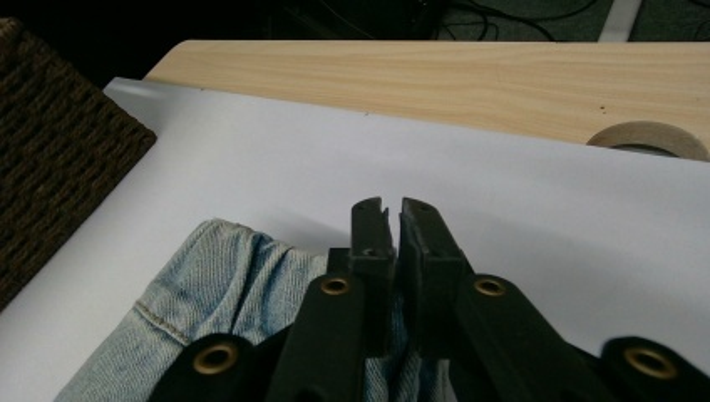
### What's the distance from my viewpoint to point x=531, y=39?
The camera is 117.0 centimeters from point x=531, y=39.

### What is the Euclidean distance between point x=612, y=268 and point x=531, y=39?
About 126.2 centimeters apart.

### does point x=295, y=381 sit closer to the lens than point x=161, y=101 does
Yes

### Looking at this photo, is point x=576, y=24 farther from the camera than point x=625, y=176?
Yes

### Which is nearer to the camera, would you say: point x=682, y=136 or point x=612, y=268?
Looks like point x=612, y=268.

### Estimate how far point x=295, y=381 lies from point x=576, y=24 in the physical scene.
Around 140.9 centimeters.

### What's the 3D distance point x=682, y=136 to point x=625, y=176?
5.4 centimeters or so.

